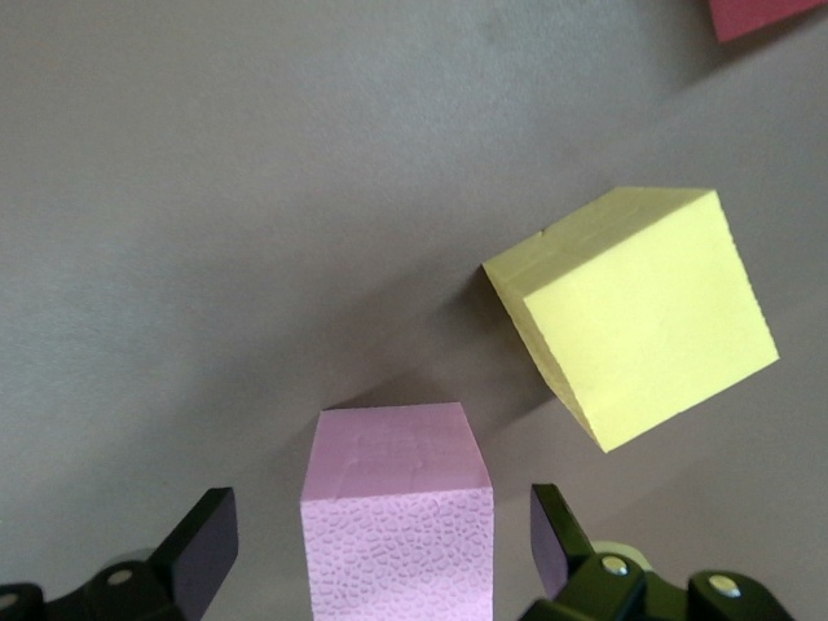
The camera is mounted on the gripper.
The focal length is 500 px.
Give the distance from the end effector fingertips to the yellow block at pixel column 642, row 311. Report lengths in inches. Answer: 3.9 in.
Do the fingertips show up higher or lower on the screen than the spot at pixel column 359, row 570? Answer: Higher.
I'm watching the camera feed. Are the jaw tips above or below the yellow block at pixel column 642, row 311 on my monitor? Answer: Below.
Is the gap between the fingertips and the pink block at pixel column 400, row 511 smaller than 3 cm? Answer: Yep.
